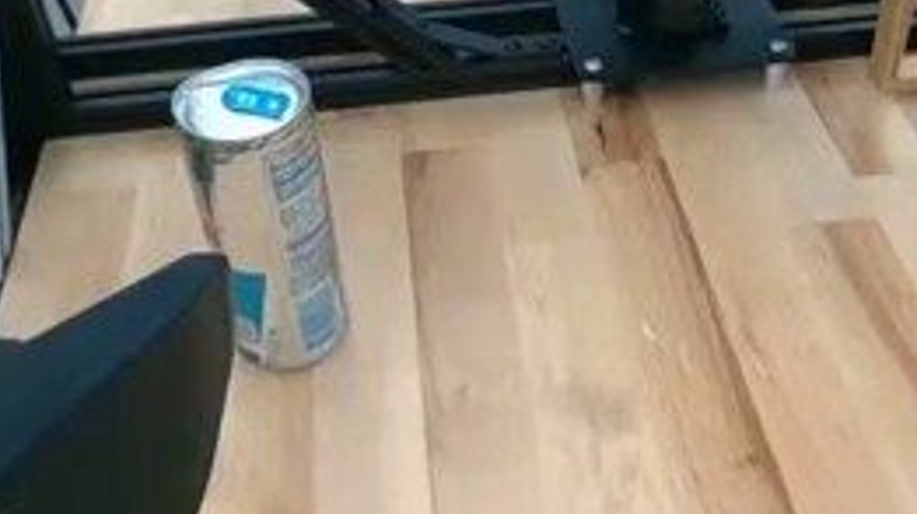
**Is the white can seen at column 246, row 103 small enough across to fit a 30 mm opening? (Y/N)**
N.

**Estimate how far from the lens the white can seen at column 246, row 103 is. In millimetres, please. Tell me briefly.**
I'd estimate 429 mm.

